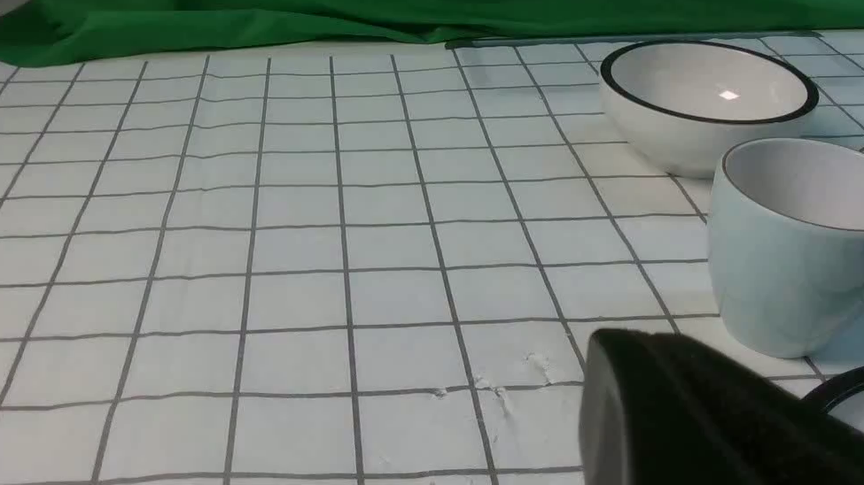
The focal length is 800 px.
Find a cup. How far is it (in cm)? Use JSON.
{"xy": [797, 256], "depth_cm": 29.7}
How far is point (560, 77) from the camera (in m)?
0.582
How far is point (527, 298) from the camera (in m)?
0.373
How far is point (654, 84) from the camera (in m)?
0.488
